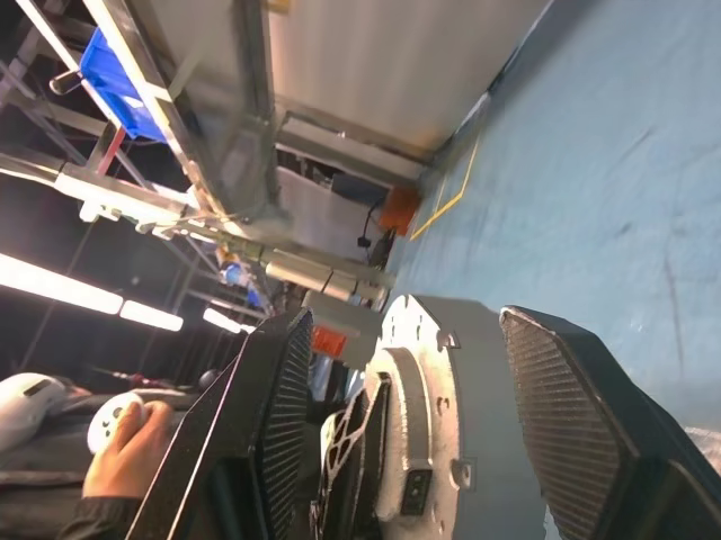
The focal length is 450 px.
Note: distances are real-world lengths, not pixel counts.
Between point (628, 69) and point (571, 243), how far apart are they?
15.5 cm

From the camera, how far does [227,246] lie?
1001 mm

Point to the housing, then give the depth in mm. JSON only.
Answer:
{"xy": [434, 428], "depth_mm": 102}

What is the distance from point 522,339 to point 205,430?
0.064 meters

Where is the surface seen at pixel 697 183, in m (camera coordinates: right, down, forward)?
(0.190, -0.047, 0.240)

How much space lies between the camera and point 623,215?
0.968ft

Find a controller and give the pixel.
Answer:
(104, 424)

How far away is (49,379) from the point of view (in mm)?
742

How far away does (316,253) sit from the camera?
100.2cm

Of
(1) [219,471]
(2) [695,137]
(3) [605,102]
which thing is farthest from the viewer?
(3) [605,102]

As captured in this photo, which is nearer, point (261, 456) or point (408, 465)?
point (261, 456)

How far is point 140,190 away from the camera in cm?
91.8

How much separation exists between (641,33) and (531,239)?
0.624 feet

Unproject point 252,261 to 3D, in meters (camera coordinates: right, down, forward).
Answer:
(-0.243, -0.019, 1.087)

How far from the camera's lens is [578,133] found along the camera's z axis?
1.335 ft

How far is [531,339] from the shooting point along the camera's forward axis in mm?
89

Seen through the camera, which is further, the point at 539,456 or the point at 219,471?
the point at 539,456

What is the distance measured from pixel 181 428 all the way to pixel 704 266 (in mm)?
253

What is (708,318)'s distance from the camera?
205 mm
